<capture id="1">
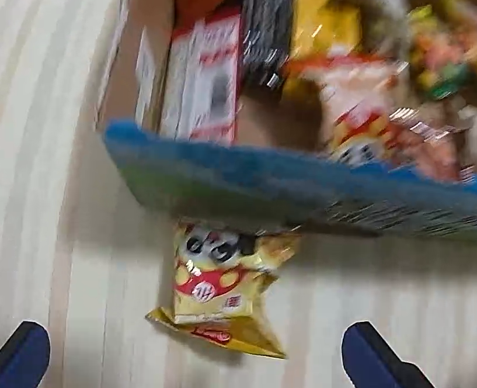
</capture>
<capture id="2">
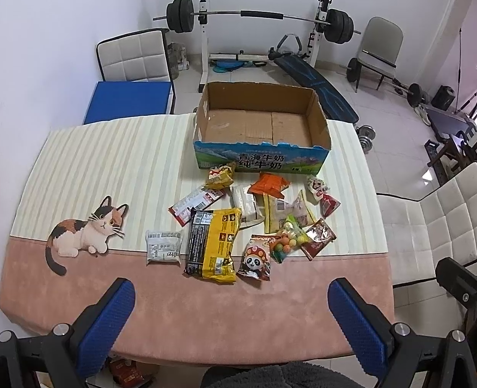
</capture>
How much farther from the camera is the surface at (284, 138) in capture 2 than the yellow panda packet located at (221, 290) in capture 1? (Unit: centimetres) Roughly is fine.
49cm

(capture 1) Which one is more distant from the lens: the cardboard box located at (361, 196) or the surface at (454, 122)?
the surface at (454, 122)

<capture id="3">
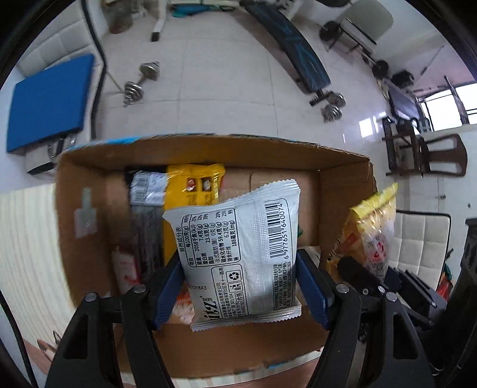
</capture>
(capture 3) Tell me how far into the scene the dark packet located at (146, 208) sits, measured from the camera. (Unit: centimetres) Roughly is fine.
18cm

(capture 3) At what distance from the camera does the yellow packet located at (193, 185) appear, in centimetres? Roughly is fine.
20cm

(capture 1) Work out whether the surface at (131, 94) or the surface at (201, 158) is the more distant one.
the surface at (131, 94)

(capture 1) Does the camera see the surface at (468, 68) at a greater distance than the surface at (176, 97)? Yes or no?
yes

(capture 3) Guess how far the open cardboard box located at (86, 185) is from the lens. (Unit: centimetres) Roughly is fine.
15cm

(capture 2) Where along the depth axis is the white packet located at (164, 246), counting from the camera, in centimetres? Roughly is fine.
50cm

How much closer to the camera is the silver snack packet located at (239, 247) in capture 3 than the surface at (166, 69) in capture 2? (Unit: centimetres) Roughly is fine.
100cm

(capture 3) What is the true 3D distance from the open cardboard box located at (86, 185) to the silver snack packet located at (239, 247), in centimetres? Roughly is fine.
18cm

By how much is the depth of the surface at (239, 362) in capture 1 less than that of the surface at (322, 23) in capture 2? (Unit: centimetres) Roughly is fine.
124cm

